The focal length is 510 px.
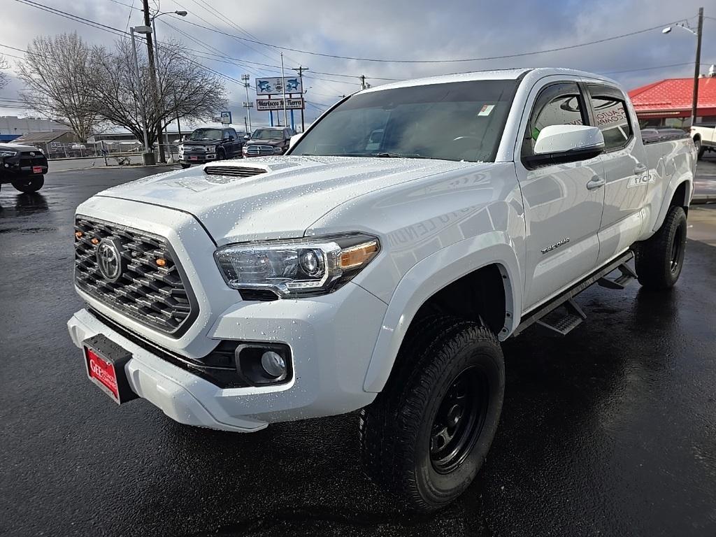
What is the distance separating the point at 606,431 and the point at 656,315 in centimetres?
216

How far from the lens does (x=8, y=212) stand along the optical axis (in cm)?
1104

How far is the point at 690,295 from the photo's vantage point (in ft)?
16.2

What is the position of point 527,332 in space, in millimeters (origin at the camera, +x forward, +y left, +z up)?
(4184, -1385, -523)

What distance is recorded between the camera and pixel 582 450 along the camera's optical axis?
257 centimetres

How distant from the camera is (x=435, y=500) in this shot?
2.08 metres

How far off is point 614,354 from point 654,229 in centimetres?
132

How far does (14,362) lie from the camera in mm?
3645

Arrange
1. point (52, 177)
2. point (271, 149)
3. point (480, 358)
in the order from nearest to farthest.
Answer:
1. point (480, 358)
2. point (271, 149)
3. point (52, 177)

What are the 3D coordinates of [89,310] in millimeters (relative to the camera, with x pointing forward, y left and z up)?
(2475, 1299, -201)

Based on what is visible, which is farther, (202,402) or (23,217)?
(23,217)

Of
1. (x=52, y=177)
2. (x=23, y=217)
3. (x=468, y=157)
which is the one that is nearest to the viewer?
(x=468, y=157)

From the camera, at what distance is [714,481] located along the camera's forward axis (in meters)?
2.31

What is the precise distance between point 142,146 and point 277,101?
103ft

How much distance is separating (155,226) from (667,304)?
460 centimetres

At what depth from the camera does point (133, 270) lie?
2.02 meters

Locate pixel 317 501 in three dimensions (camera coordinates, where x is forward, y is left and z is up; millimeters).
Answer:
(2248, 177, -1024)

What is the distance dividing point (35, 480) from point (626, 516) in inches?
103

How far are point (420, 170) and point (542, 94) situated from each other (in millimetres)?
1113

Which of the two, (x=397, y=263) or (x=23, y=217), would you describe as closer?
(x=397, y=263)

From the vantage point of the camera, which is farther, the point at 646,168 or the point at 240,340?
the point at 646,168

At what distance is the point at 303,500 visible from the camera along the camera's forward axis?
226 cm

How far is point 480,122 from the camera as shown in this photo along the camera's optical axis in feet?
9.00
